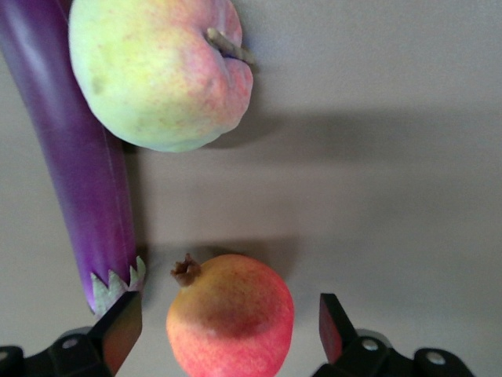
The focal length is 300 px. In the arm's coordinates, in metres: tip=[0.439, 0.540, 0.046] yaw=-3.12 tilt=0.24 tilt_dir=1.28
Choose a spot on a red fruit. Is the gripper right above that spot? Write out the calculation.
Red fruit: at (230, 322)
Where the gripper would land: (232, 300)
Offset right in the image ≈ 0.000 m
Offset up in the image ≈ -0.007 m
Image right, in the arm's axes = (cos(yaw), sin(yaw)) = (cos(-3.12), sin(-3.12)) = (-1.000, -0.022)
Image up, in the arm's axes = (-sin(yaw), cos(yaw)) = (0.022, -1.000)
Move = offset right × image right + offset up × image up = 0.000 × (-1.000, -0.022) + (-0.007) × (0.022, -1.000) = (0.000, 0.007) m
New position = tip + move = (0.439, 0.540) + (0.000, 0.007) = (0.439, 0.547) m
Distance to move = √(0.000² + 0.007²) = 0.007 m
Lined up (within 0.02 m)? 0.007 < 0.02, so yes
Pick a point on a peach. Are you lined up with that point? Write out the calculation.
Peach: at (156, 75)
Where the gripper would land: (232, 300)
Offset right in the image ≈ -0.021 m
Offset up in the image ≈ 0.113 m
Image right, in the arm's axes = (cos(yaw), sin(yaw)) = (cos(-3.12), sin(-3.12)) = (-1.000, -0.022)
Image up, in the arm's axes = (-sin(yaw), cos(yaw)) = (0.022, -1.000)
Move = offset right × image right + offset up × image up = -0.021 × (-1.000, -0.022) + 0.113 × (0.022, -1.000) = (0.023, -0.113) m
New position = tip + move = (0.439, 0.540) + (0.023, -0.113) = (0.462, 0.427) m
Distance to move = √(0.023² + (-0.113)²) = 0.115 m
Lined up (within 0.02 m)? 0.115 ≥ 0.02, so no
